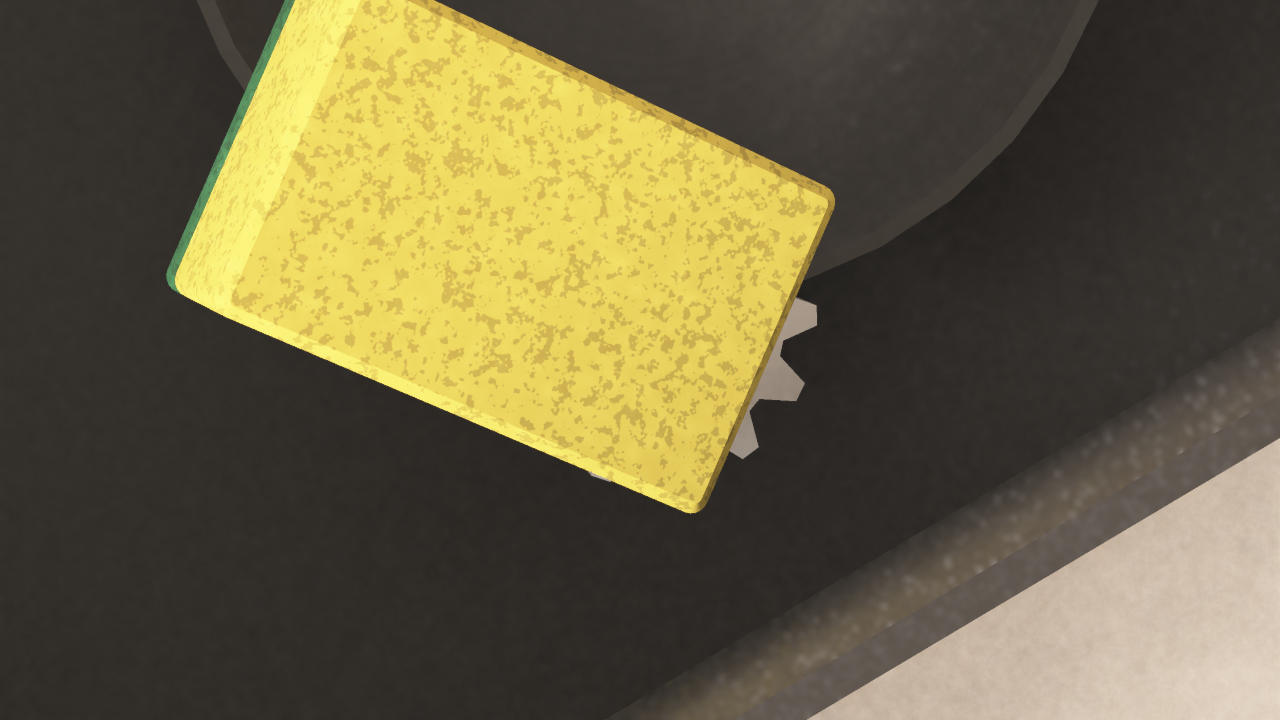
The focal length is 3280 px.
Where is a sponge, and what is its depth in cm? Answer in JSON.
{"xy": [503, 239], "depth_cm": 51.8}
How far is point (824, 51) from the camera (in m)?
0.642
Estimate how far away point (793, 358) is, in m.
0.647
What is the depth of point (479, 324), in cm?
51.8
